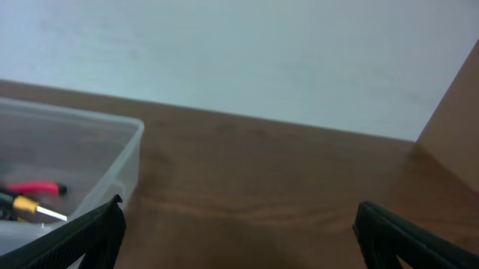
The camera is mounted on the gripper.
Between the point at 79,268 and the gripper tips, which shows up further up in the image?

the gripper tips

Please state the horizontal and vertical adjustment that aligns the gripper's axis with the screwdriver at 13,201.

25.6 centimeters left and 11.3 centimeters down

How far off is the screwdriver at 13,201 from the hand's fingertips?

31.4 centimeters

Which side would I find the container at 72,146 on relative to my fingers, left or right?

left

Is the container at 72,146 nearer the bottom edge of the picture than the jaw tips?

no

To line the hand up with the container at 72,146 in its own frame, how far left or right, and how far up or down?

23.8 centimeters left and 9.0 centimeters down

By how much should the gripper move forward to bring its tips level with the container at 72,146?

23.2 centimeters

